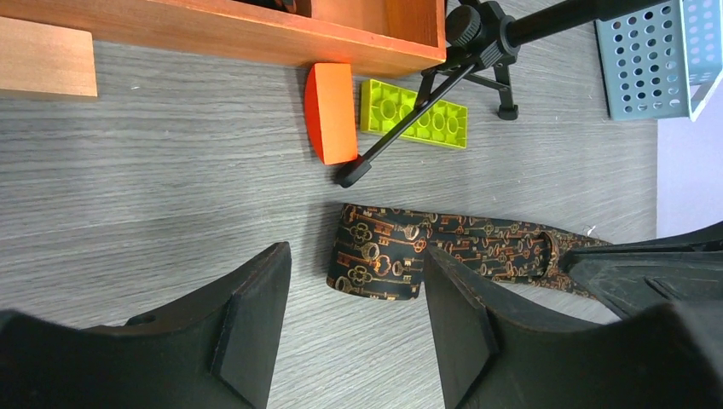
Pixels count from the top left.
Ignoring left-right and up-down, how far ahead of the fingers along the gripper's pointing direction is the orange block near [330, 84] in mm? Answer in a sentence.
The axial distance from the jaws to the orange block near [330, 84] is 98 mm.
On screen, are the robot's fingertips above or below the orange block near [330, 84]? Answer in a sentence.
The robot's fingertips appear below the orange block near [330, 84] in the image.
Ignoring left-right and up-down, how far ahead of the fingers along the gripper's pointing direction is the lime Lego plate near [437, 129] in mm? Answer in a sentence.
The axial distance from the jaws to the lime Lego plate near [437, 129] is 128 mm.
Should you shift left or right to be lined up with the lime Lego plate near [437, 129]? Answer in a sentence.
Relative to my fingers, the lime Lego plate near [437, 129] is on my right.
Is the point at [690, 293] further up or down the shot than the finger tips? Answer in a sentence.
The point at [690, 293] is further down in the shot.
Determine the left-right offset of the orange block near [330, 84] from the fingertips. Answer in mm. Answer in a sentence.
Laterally, the orange block near [330, 84] lies away from the gripper tips by 14 mm left.
